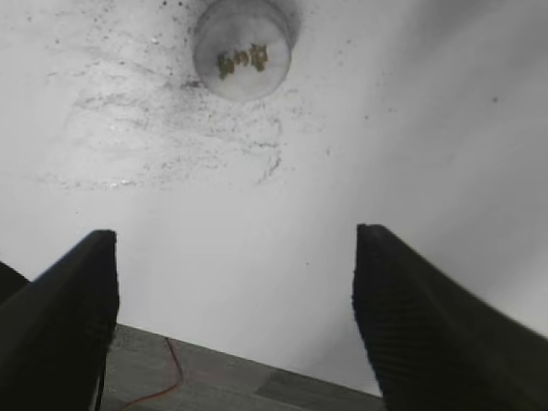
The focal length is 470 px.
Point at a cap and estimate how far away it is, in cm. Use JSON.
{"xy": [242, 45], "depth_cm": 13.3}
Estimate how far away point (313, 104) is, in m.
0.157
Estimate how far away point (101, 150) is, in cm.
17.3
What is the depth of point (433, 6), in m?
0.134
